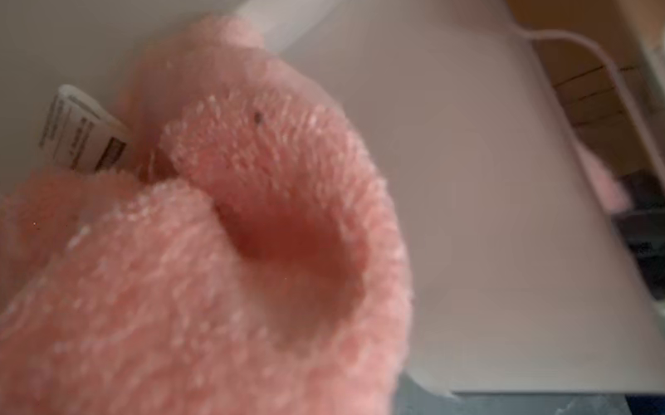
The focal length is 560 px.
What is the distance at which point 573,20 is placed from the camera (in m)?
0.089

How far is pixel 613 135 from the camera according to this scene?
0.092 meters

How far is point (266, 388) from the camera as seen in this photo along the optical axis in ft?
0.201

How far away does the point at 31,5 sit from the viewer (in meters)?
0.170

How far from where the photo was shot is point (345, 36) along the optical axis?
0.382 ft

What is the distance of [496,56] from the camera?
0.100 m

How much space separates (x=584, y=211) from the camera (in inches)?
4.09

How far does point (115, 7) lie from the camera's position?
5.62 inches

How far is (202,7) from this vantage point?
0.122 metres
